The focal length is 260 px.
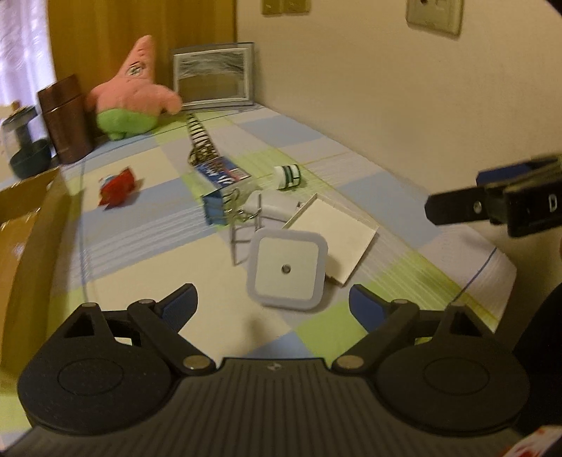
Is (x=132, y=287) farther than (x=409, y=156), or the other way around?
(x=409, y=156)

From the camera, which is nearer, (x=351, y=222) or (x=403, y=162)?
(x=351, y=222)

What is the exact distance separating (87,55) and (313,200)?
2.044ft

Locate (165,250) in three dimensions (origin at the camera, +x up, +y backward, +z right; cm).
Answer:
(-3.1, -27.7, -12.2)

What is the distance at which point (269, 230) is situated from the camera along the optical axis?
217 mm

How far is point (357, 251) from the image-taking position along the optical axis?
0.872 feet

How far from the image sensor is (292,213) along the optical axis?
30.4 centimetres

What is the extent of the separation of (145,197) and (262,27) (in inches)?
19.30

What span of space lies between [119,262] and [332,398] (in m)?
0.286

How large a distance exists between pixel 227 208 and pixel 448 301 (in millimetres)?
282

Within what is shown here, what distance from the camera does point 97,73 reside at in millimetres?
451

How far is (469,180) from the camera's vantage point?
28.5cm

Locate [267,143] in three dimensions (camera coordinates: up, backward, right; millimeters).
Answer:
(146, -467, -11)

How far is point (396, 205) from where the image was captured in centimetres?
33.7

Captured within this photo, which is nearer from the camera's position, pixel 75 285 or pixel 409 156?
pixel 75 285

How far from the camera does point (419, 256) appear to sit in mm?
267

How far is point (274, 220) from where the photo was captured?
315 mm
